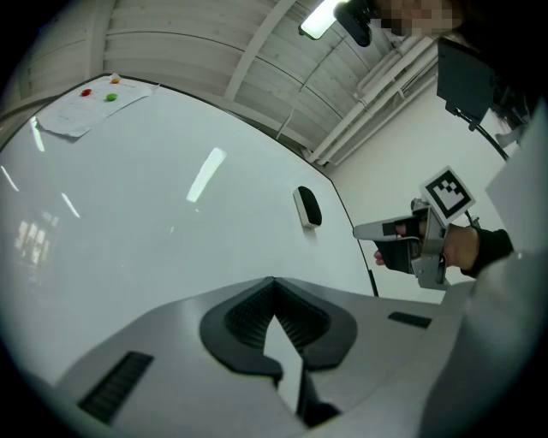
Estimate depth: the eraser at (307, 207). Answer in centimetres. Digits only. 32.2
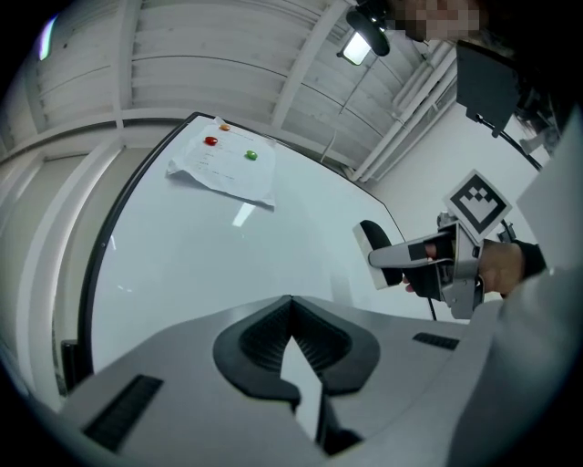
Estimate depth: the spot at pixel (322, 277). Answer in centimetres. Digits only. 23.3
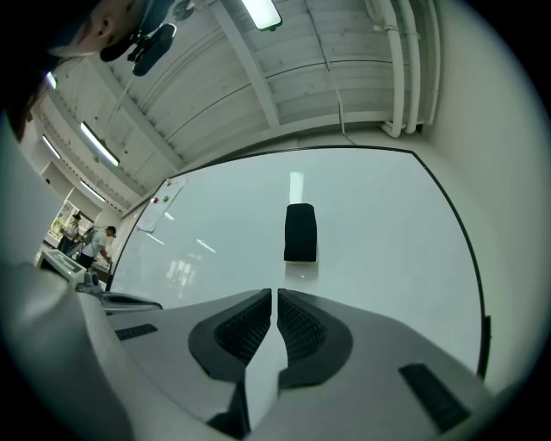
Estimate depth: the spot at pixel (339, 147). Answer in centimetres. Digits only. 38.6
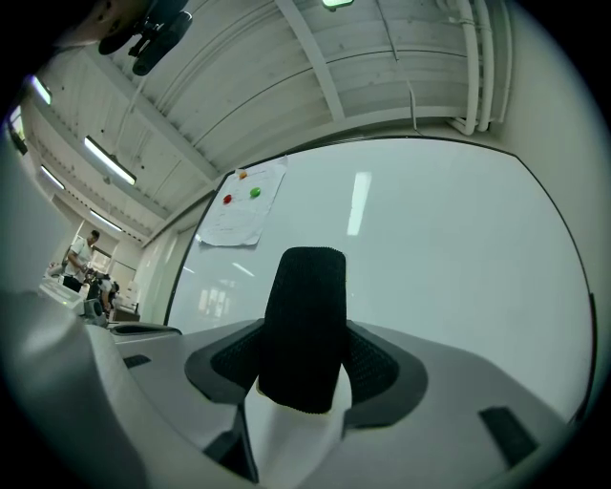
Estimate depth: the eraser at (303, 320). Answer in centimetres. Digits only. 8.7
